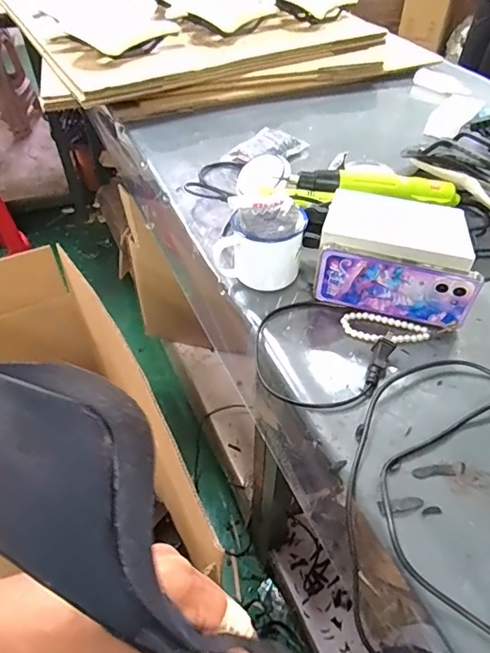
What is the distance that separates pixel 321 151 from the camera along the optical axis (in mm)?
861

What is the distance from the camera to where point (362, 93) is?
3.454ft

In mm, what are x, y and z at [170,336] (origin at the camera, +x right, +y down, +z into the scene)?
(-224, 31, 1424)

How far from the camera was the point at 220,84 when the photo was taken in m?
0.935

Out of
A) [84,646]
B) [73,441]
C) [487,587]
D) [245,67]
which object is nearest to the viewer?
[73,441]

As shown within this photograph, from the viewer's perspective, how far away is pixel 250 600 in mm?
1078

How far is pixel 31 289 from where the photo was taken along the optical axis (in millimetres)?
1141

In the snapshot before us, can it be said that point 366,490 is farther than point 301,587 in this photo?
No

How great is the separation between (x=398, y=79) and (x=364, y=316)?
78.2cm

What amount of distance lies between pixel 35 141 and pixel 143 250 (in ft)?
4.822

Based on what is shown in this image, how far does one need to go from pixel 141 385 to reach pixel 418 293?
0.494 metres

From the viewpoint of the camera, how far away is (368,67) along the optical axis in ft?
3.322

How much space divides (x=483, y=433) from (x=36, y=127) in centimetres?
241.2

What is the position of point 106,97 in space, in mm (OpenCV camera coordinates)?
(-251, -417, 862)

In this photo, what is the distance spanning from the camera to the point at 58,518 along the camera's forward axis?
18.5 centimetres

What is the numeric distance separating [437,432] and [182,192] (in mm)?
501

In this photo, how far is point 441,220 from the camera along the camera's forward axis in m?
0.527

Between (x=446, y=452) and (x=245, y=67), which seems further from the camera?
(x=245, y=67)

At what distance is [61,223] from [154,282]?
1.008 metres

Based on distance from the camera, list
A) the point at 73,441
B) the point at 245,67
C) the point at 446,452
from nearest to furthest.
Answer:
the point at 73,441, the point at 446,452, the point at 245,67

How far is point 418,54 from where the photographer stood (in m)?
1.081

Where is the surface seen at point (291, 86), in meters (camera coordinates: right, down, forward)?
(0.097, -0.497, 0.984)

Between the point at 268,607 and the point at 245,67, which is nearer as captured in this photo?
the point at 245,67
